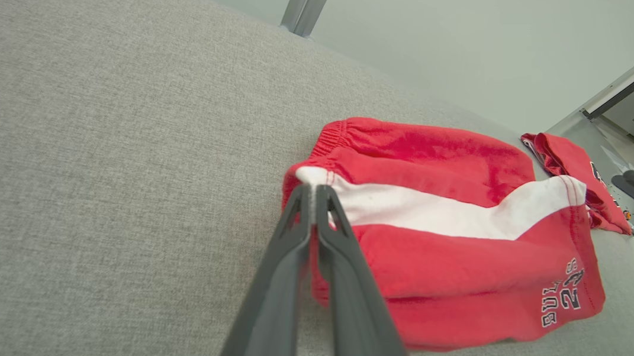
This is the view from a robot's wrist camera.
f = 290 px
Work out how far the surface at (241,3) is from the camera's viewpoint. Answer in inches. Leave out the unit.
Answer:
24.0
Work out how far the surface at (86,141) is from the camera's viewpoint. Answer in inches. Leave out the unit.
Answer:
6.1
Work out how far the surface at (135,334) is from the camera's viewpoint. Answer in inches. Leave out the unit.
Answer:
4.8
